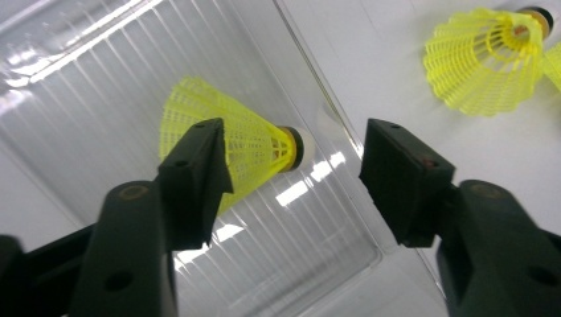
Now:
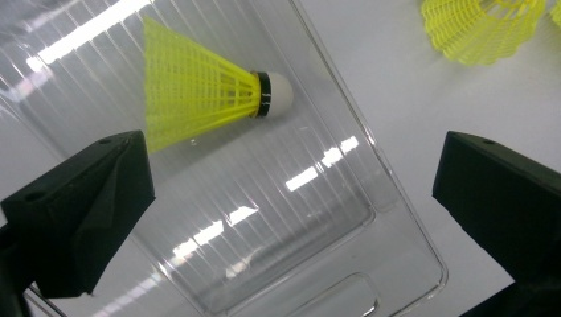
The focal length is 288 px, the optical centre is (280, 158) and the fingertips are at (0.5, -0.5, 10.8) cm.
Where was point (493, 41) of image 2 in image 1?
[491, 93]
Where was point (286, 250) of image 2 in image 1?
[294, 293]
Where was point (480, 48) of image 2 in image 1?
[480, 99]
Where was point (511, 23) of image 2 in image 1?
[507, 76]
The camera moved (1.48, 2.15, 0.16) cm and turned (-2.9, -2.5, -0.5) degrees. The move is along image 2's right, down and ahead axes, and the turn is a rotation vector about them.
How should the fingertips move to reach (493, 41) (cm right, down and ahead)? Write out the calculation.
Same point in image 1: (491, 93)
Lens distortion: small
With the camera's turn undone = (491, 93) rotated by (2.9, 2.5, 0.5) degrees = (515, 77)
Disparity in y = 77 - 41 = 36 px
Pixels from centre = 77 - 158 = -81 px
Depth = (focal length × move down - pixels from centre × move ahead) / disparity = (288 × 2.15 - (-81) × 0.16) / 36 = (619.2 - (-12.96)) / 36 = 632.16 / 36 = 17.6 cm
Right of the camera ≈ 13.1 cm
Down from the camera ≈ -7.3 cm
Offset = (right, down, depth) - fingertips = (13.1, -7.3, 17.6) - (0.5, -0.5, 10.8) = (12.6, -6.8, 6.8) cm
If I closed now, would that point be between the fingertips? no
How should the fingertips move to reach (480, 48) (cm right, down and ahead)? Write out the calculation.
Same point in image 1: (480, 99)
Lens distortion: small
With the camera's turn undone = (480, 99) rotated by (2.9, 2.5, 0.5) degrees = (502, 83)
Disparity in y = 83 - 48 = 35 px
Pixels from centre = 83 - 158 = -75 px
Depth = (focal length × move down - pixels from centre × move ahead) / disparity = (288 × 2.15 - (-75) × 0.16) / 35 = (619.2 - (-12)) / 35 = 631.2 / 35 = 18.0 cm
Right of the camera ≈ 12.7 cm
Down from the camera ≈ -7.0 cm
Offset = (right, down, depth) - fingertips = (12.7, -7.0, 18.0) - (0.5, -0.5, 10.8) = (12.2, -6.5, 7.2) cm
If I closed now, would that point be between the fingertips? no
